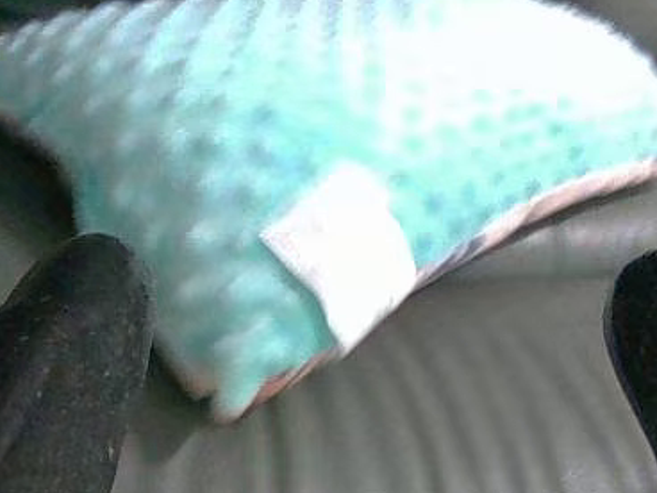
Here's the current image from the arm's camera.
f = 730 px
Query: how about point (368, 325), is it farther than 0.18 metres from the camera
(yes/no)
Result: Yes
